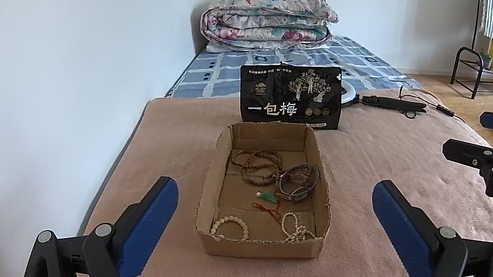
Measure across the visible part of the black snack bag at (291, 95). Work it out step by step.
True span ≈ 23.6 cm
Edges: (240, 93), (341, 98)
Span in the image = √((341 - 240)² + (98 - 93)²) = 101 px
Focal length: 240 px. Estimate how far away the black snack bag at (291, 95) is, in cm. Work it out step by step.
Depth = focal length · true span / span in the image = 240 · 23.6 / 101 = 56.1 cm
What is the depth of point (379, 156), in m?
0.480
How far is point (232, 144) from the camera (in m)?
0.497
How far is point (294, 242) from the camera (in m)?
0.250
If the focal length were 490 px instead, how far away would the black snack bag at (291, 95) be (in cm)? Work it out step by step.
Depth = focal length · true span / span in the image = 490 · 23.6 / 101 = 114.5 cm
